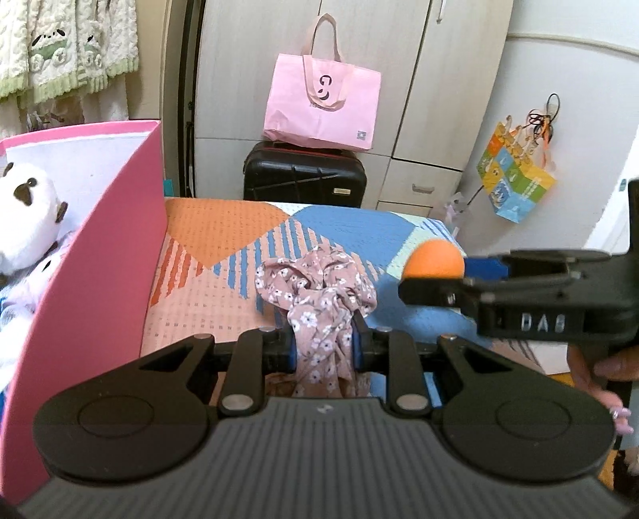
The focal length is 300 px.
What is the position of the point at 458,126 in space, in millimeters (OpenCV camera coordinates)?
(504, -448, 966)

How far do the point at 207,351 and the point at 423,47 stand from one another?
40.71 inches

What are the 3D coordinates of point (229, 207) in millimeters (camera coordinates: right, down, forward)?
(-104, -44, 318)

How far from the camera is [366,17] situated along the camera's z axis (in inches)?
27.56

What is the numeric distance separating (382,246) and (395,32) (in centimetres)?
80.8

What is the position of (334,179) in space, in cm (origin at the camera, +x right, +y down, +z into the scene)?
(3.0, -18.3, 79.6)

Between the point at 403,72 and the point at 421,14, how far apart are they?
0.22m

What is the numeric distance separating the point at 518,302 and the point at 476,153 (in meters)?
1.13

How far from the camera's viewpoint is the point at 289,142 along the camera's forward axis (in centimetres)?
81.2

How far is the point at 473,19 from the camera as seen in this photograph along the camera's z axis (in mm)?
699

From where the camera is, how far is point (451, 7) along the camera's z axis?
2.214 feet

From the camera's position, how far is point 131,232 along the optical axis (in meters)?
0.15

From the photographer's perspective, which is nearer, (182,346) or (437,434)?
(437,434)

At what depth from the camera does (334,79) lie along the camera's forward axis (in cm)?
74.7

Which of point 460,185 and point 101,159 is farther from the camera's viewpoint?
point 460,185

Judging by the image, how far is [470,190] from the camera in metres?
1.06

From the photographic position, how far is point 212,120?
2.770ft

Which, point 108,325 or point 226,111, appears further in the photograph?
point 226,111

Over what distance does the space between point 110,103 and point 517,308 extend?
45.68 inches

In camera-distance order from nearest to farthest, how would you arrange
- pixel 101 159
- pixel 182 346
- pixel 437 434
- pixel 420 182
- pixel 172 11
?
pixel 437 434 < pixel 182 346 < pixel 101 159 < pixel 172 11 < pixel 420 182

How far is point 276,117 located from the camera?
751mm

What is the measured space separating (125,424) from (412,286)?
150mm

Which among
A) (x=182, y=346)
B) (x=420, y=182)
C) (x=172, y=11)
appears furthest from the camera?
(x=420, y=182)
